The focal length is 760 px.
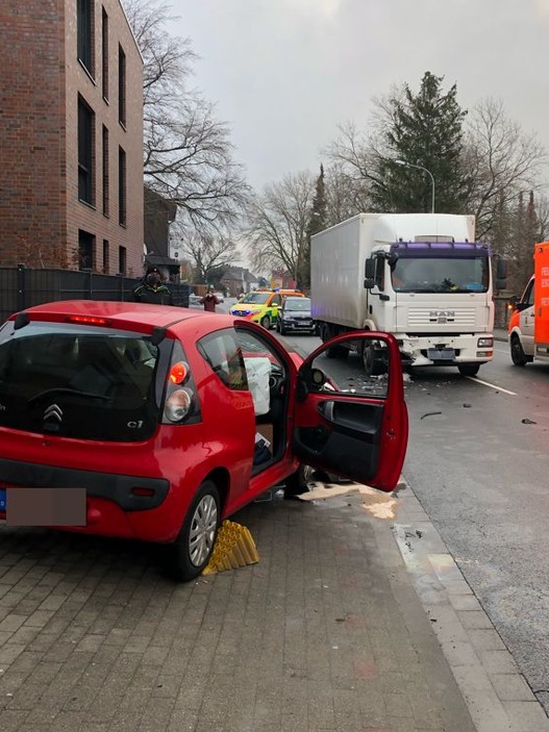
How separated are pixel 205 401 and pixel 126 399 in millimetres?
476

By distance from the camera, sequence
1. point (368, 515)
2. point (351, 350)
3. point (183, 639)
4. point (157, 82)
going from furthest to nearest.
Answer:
point (157, 82), point (351, 350), point (368, 515), point (183, 639)

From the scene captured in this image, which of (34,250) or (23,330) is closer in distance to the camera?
(23,330)

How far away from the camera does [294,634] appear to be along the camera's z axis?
3.73 m

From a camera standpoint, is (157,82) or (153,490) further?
(157,82)

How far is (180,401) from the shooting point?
4214mm

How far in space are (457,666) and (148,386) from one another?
2.11 meters

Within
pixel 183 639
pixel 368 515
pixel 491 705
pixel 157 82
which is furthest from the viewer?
pixel 157 82

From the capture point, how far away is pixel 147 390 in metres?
4.16

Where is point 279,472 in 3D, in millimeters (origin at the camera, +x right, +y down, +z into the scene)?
(40, 788, 5633)

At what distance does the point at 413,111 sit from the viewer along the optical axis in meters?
51.1

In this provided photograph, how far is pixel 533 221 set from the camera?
50490 millimetres

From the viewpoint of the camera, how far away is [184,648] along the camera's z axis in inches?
141

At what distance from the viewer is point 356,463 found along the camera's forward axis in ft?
16.4

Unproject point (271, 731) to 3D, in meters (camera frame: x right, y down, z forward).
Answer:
(-0.01, 1.39, 2.90)

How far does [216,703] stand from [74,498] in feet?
4.71

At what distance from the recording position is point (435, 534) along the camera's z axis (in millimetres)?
5429

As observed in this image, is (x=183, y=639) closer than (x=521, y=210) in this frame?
Yes

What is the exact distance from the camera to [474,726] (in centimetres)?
294

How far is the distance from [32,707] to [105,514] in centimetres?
116

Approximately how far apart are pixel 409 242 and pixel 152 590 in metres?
11.8

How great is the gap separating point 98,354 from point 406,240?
1170 centimetres

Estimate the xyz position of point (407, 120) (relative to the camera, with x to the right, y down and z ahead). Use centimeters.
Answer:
(903, -1664, 5100)
